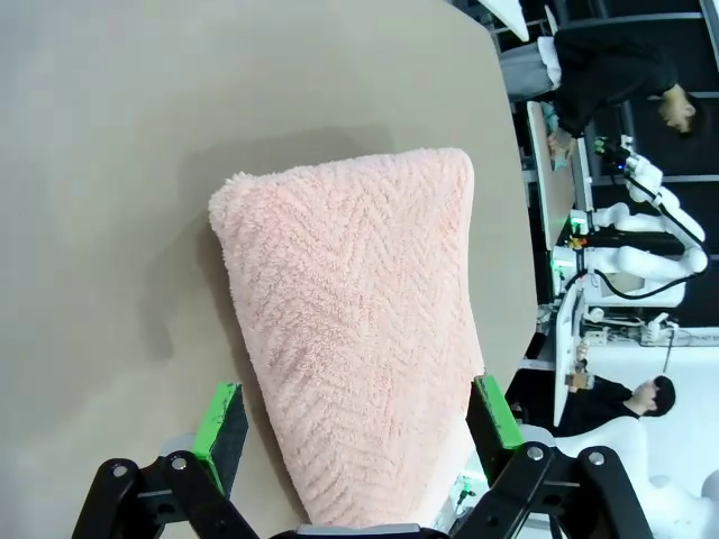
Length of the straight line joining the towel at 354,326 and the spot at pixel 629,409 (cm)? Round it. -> 223 centimetres
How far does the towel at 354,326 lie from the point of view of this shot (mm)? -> 187 millimetres
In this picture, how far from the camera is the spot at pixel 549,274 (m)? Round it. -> 1.61 metres
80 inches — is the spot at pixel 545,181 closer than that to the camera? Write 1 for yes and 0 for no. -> 1
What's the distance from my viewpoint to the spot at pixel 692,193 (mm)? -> 3022 millimetres
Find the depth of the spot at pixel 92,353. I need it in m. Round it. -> 0.14 metres
